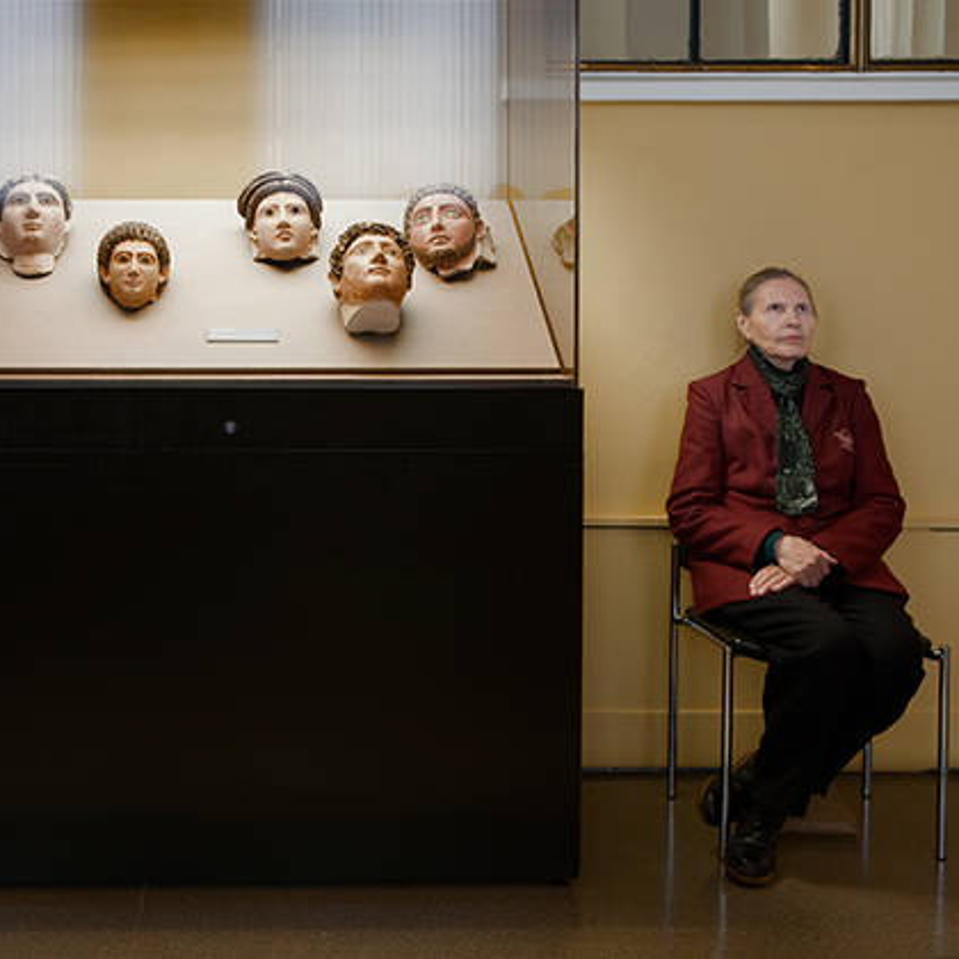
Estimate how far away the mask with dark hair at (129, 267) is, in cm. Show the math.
Edge pixels: (133, 221), (133, 313)
Real size ≈ 19.9 cm
Apparent size = 313 - 221 = 92 px
Focal length ≈ 1190 px
Distance = focal length * real size / apparent size = 1190 * 19.9 / 92 = 257.4 cm
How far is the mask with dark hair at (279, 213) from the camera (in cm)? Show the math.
Edge pixels: (281, 171), (281, 268)
Real size ≈ 21.6 cm
Apparent size = 268 - 171 = 97 px
Distance = focal length * real size / apparent size = 1190 * 21.6 / 97 = 265.0 cm
